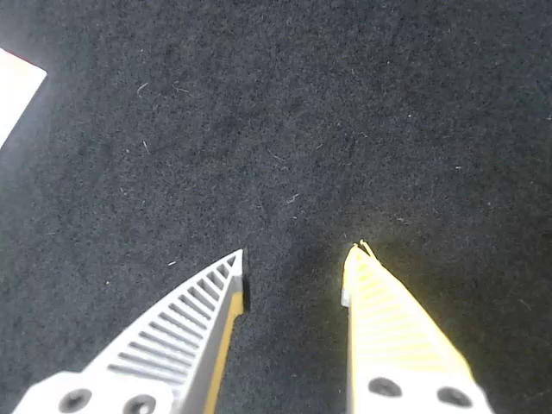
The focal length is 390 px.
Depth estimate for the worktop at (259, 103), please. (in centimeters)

Around 16.1 cm.

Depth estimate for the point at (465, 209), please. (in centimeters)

Around 14.6 cm.

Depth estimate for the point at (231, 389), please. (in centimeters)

Around 14.3 cm.

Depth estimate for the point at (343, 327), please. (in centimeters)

Around 14.3 cm.

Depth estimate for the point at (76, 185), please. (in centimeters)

Around 16.3 cm.

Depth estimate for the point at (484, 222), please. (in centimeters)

Around 14.4 cm.

